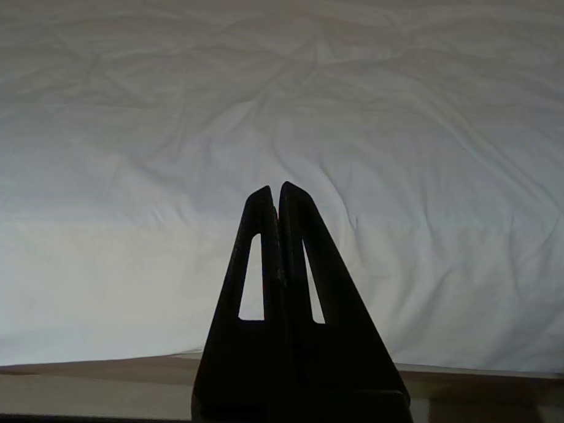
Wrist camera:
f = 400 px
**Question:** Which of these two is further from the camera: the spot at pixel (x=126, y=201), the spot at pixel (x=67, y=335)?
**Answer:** spot at pixel (x=67, y=335)

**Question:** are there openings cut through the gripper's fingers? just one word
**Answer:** yes

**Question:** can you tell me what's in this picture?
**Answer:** a black two-fingered gripper is held in front of a large creased white cloth, with a brownish strip showing along the bottom.

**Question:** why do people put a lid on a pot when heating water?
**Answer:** it traps the heat so the water boils faster.

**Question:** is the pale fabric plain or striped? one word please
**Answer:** plain

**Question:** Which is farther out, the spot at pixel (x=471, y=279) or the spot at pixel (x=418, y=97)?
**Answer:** spot at pixel (x=418, y=97)

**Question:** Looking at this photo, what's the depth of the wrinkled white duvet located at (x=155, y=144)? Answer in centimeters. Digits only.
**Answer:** 41.2

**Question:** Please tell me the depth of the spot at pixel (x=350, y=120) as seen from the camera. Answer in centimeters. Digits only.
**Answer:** 44.5

